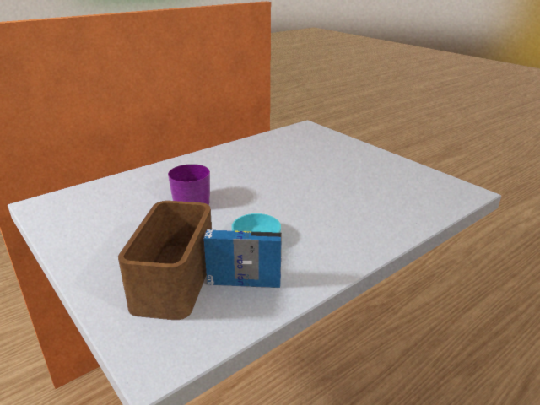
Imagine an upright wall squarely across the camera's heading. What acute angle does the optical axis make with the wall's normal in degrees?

~30°

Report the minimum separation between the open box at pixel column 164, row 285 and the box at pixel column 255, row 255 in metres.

~0.005m

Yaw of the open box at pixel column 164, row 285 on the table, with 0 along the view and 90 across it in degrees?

~7°

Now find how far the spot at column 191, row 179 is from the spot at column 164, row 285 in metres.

~0.314m

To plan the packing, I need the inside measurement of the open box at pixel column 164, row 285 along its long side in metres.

~0.133m

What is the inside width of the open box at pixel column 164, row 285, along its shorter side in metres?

~0.067m

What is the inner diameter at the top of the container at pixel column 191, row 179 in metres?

~0.067m

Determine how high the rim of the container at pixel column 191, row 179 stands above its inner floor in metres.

~0.055m

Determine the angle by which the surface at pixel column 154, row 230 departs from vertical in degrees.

~0°

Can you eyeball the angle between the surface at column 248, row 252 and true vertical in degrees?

~0°

